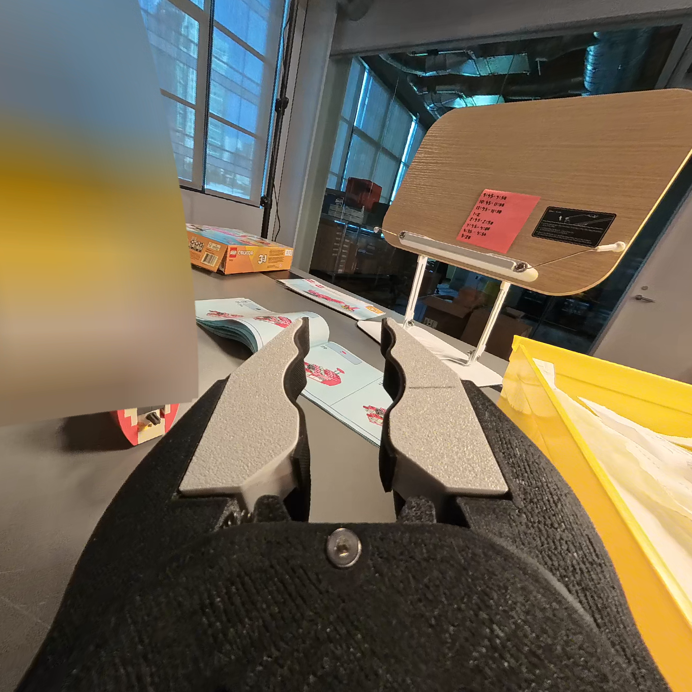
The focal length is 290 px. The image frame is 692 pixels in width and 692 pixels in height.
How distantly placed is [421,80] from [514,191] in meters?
4.670

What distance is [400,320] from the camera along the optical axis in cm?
63.1

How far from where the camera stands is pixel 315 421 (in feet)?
0.837

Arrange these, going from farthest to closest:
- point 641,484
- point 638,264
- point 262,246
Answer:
point 638,264 → point 262,246 → point 641,484

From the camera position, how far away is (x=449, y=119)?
47.7 cm

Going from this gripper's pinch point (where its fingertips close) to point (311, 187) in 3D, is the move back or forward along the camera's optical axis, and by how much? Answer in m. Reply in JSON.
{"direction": "forward", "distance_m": 3.422}

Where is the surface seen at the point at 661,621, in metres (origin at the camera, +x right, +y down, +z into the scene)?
(0.078, 0.068, 0.072)

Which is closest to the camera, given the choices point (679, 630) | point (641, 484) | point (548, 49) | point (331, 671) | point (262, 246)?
point (331, 671)

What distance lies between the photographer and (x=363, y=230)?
14.026ft

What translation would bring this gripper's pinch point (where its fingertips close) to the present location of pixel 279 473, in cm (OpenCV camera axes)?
(-1.5, 4.4, -8.5)

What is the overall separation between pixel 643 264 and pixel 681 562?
13.311 ft

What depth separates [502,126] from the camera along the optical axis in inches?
16.37

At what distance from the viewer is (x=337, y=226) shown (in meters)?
3.959

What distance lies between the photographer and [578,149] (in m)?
0.351

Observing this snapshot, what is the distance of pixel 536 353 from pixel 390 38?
3726mm

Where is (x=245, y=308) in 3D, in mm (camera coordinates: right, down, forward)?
(-158, -59, 458)

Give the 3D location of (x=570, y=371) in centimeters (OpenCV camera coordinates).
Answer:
(22.0, 2.5, 28.5)

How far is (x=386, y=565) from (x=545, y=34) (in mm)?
3378

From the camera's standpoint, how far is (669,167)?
296mm

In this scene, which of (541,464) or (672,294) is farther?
(672,294)

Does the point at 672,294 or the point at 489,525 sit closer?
the point at 489,525

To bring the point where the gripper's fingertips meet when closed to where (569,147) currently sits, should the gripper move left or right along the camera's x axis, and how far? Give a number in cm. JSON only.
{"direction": "right", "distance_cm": 27.5}

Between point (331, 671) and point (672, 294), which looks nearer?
point (331, 671)

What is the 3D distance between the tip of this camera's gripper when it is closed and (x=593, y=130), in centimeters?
42.5

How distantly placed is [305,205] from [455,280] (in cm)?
252.7

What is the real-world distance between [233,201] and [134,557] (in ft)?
12.618

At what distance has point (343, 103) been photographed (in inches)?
146.53
